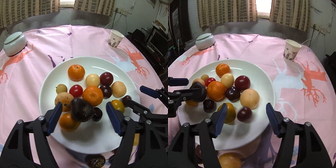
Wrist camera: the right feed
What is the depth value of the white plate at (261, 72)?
about 21.5 centimetres
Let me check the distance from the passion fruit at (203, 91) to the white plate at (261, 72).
about 15.4 centimetres
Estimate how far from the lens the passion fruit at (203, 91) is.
about 15.3 centimetres
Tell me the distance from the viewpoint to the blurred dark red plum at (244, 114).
about 13.6 centimetres
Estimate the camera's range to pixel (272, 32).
about 82.4 centimetres
